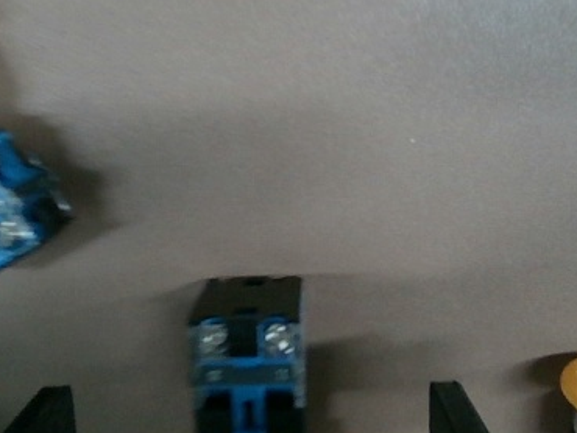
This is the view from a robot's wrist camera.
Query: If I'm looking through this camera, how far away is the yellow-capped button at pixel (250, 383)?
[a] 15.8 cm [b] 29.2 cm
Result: [a]
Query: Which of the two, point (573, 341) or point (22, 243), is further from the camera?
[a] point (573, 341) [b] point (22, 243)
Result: [a]
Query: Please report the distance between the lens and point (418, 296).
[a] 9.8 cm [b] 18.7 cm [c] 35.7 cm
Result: [b]
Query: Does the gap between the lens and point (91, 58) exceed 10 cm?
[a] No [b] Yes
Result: [b]
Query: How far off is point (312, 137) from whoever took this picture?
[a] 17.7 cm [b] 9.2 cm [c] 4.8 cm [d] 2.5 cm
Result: [a]
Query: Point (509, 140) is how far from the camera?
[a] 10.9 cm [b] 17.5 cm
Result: [b]
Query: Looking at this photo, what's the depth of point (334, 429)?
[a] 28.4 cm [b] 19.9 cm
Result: [b]
